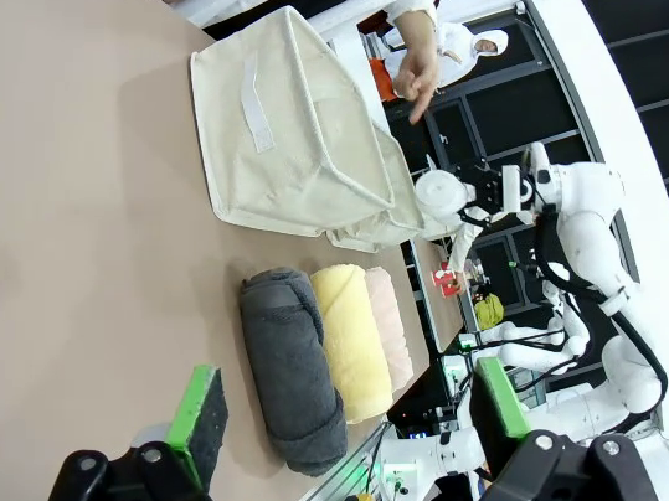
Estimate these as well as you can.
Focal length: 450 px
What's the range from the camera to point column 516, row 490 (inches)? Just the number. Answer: 3.1
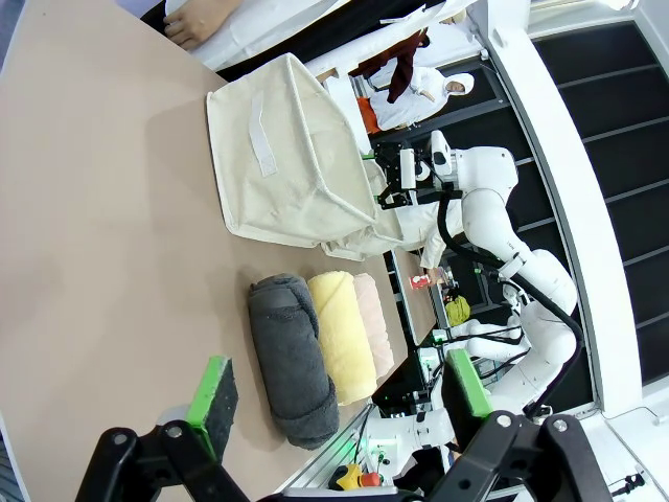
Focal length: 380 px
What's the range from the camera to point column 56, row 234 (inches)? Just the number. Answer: 9.1
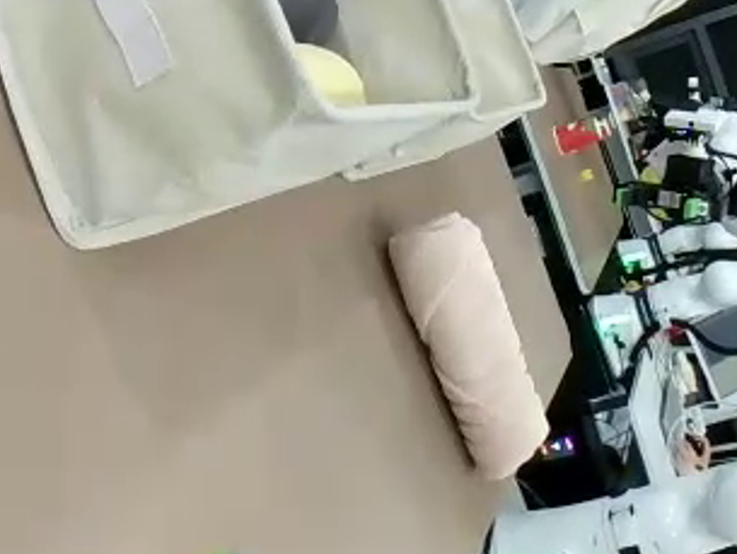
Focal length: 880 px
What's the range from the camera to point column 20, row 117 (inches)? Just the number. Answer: 14.5
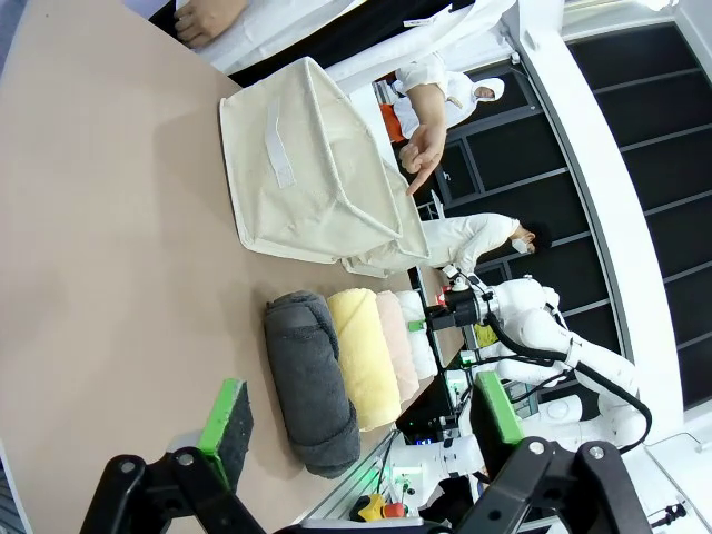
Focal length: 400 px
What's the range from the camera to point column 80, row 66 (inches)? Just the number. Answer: 10.6
